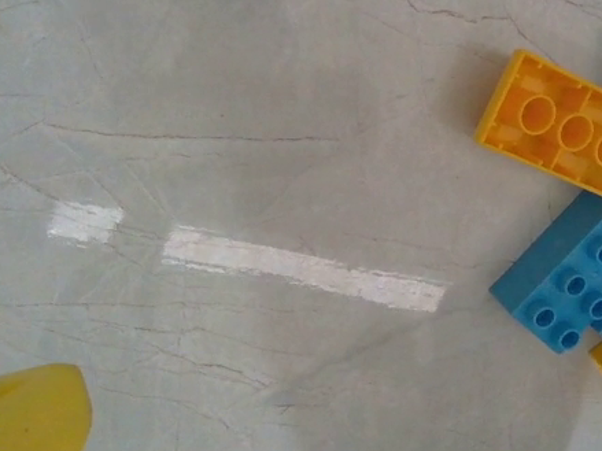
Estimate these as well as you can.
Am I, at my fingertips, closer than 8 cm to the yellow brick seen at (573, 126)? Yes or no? no
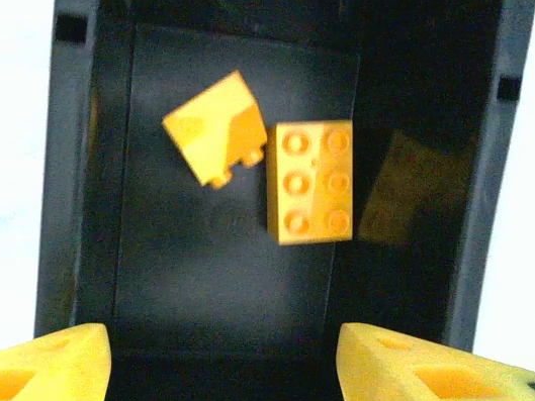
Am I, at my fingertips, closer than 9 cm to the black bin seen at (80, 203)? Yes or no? yes
